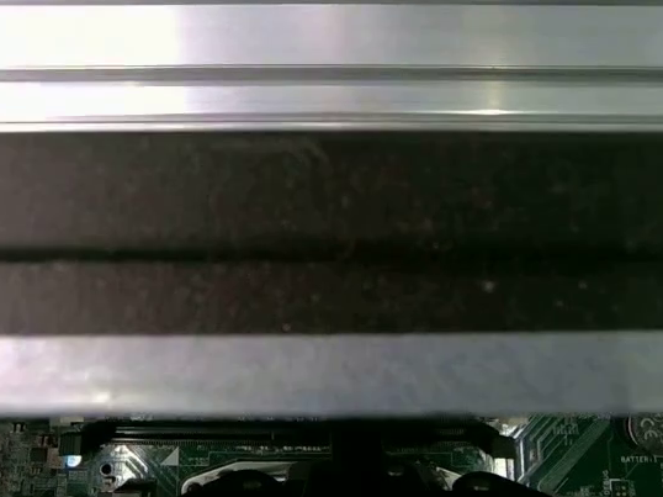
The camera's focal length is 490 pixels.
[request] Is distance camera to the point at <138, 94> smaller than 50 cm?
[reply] yes
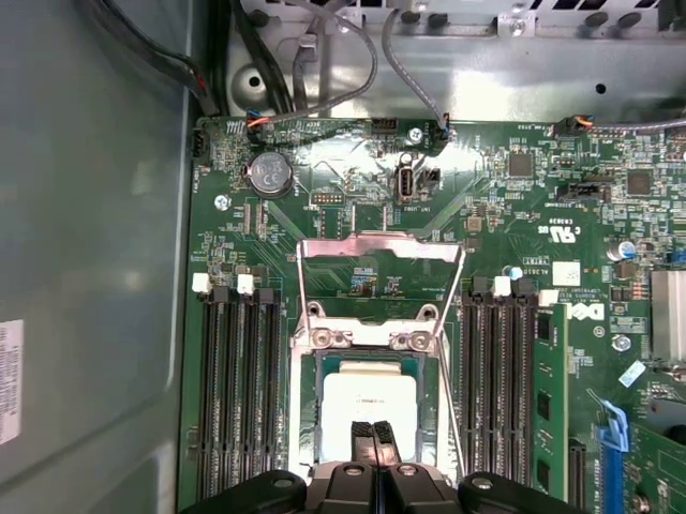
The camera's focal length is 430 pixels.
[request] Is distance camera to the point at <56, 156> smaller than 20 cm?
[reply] yes
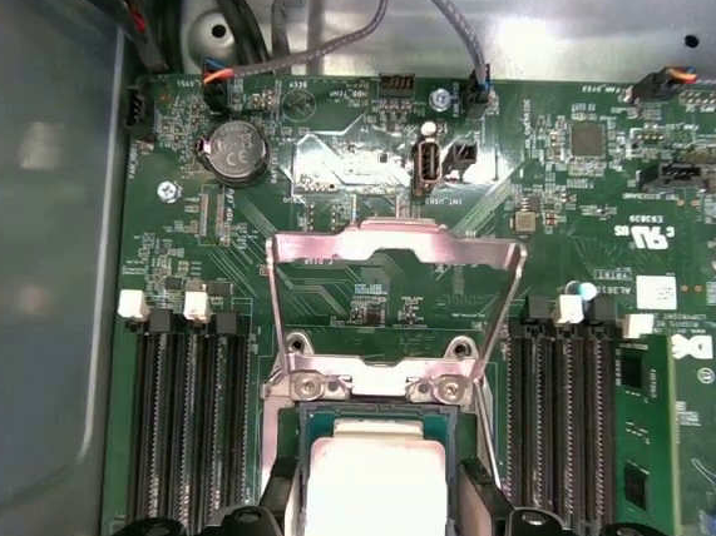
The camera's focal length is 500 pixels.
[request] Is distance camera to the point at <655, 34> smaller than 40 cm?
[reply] yes
